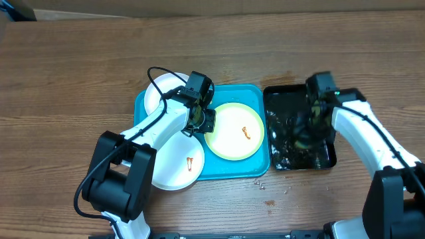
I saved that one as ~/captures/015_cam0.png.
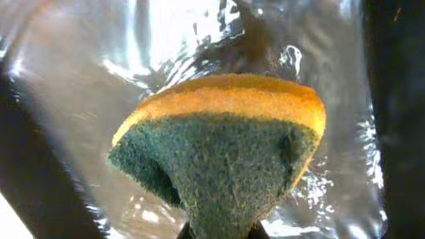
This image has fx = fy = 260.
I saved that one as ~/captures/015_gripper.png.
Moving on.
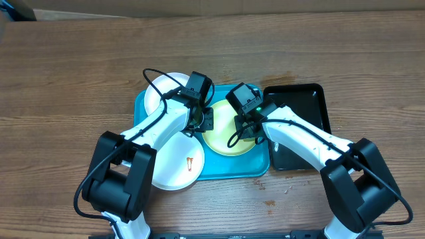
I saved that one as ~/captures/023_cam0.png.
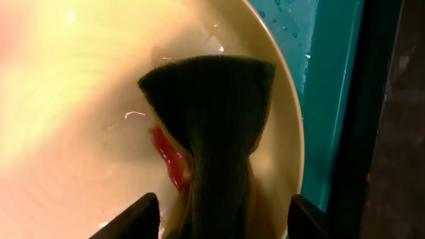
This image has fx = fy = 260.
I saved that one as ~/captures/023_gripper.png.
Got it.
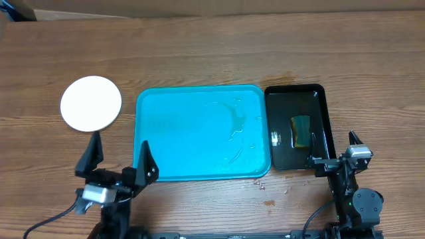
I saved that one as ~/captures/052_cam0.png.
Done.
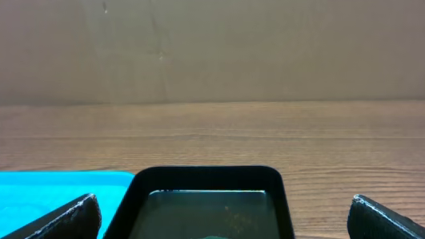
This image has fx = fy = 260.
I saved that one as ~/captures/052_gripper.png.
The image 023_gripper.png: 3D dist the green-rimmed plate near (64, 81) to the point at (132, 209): 7.1 centimetres
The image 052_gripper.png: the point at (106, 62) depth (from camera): 61.5 centimetres
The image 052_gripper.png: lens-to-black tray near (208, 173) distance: 34.8 centimetres
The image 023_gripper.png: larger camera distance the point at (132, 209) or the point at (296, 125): the point at (296, 125)
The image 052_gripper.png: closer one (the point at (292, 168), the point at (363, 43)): the point at (292, 168)
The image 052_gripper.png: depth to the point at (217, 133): 50.3 centimetres
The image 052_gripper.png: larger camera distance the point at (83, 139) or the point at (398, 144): the point at (83, 139)
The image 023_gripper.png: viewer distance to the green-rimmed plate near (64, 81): 11.8 centimetres
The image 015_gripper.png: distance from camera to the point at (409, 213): 12.9 centimetres
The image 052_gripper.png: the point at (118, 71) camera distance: 62.3 centimetres
